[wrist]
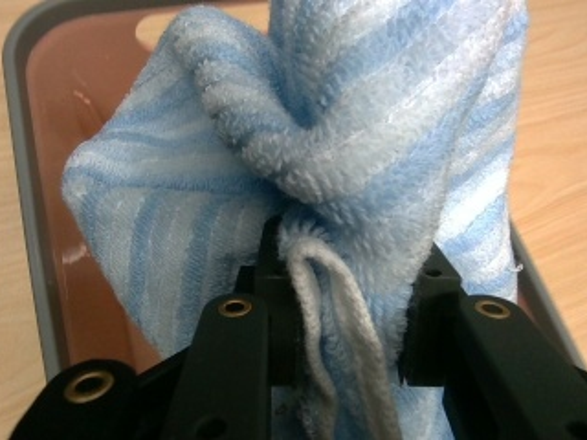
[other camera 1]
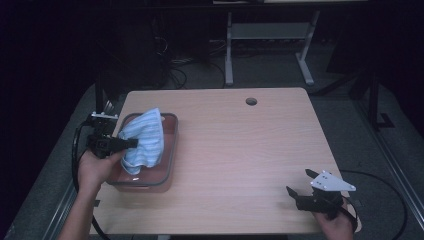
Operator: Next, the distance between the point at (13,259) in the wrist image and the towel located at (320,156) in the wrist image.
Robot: 0.223 metres
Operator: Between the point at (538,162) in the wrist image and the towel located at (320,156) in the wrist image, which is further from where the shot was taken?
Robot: the point at (538,162) in the wrist image
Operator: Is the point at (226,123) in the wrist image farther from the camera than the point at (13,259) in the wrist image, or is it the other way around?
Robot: the point at (13,259) in the wrist image
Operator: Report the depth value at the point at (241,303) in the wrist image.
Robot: 0.074 metres
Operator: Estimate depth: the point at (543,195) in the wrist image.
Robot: 0.298 metres
